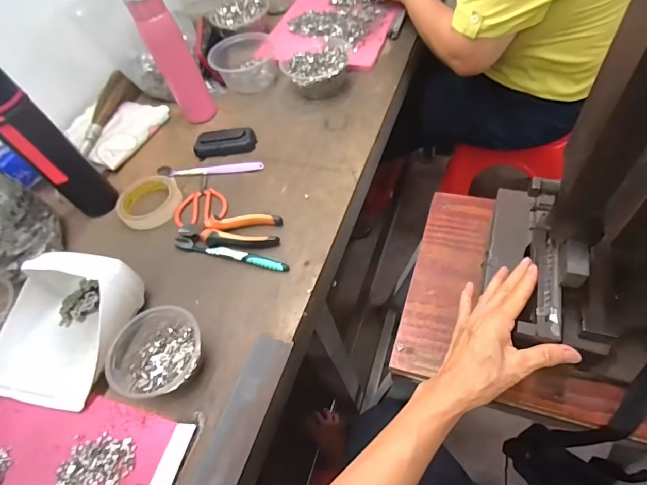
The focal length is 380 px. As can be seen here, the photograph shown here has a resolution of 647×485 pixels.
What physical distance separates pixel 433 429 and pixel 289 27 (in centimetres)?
88.1

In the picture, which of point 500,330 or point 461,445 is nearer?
point 500,330

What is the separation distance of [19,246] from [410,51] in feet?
2.496

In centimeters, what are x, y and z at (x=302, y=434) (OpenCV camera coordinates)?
(-4.6, 45.9, 90.4)

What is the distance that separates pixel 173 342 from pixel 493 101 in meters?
0.823

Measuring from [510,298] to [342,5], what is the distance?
0.838 metres

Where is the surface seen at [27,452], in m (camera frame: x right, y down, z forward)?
(-0.328, 0.236, 0.449)

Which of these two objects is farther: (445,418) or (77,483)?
(77,483)

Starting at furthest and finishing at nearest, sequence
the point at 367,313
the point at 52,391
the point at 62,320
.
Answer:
the point at 367,313 > the point at 62,320 > the point at 52,391

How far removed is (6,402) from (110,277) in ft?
0.644

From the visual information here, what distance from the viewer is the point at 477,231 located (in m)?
0.559

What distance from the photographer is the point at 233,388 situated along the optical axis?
0.457 meters

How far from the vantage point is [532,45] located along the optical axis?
0.723 metres

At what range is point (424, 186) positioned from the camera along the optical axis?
1.357m

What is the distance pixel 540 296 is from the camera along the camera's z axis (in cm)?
35.7

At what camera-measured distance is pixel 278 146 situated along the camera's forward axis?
2.279 ft

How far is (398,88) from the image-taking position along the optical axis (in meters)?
0.751

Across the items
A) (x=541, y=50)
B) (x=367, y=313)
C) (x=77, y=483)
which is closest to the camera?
(x=77, y=483)

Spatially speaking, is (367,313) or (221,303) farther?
(367,313)

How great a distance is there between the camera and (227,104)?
31.42 inches

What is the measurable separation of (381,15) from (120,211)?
2.219 feet

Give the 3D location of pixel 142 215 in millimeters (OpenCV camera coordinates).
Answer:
(-282, -41, 634)

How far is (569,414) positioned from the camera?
1.312 ft
